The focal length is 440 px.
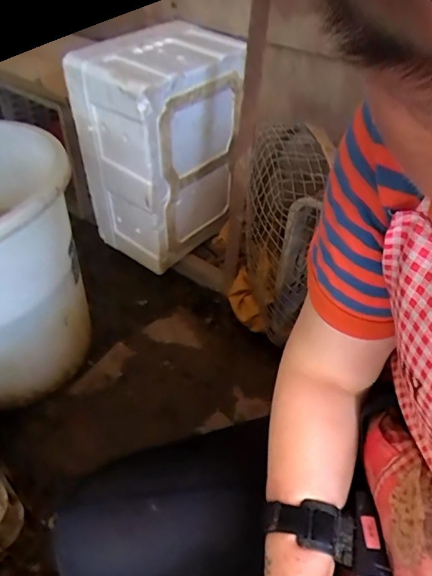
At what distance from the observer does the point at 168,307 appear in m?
1.213

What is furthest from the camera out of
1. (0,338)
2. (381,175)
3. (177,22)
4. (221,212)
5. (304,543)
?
(221,212)

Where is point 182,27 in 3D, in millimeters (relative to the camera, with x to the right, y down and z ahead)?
(-78, -604, 1028)

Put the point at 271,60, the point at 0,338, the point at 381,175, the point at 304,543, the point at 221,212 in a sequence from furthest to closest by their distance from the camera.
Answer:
the point at 221,212
the point at 271,60
the point at 0,338
the point at 304,543
the point at 381,175

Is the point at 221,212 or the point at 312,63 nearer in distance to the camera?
the point at 312,63

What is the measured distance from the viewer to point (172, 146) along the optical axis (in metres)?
0.959

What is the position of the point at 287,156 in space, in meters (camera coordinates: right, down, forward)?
(0.119, -0.221, 0.746)

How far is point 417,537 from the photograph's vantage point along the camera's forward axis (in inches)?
12.62

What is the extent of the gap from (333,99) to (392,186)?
0.784 metres

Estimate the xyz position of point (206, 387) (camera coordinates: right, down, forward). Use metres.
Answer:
(-0.021, 0.232, 1.039)

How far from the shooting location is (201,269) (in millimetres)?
1245

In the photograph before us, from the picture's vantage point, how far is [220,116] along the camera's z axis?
104.5cm

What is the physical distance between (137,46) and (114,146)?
24.1cm

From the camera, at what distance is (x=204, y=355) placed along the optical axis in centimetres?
108.8

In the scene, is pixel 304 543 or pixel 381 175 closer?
pixel 381 175

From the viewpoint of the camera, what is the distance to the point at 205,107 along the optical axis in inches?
38.84

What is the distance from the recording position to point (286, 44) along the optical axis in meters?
0.955

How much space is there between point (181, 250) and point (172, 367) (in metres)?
0.319

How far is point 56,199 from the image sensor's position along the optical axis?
2.456 feet

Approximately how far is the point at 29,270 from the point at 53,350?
0.238 meters

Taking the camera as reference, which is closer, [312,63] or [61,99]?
[312,63]

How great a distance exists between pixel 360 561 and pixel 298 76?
36.02 inches

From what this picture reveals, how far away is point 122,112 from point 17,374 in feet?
1.867
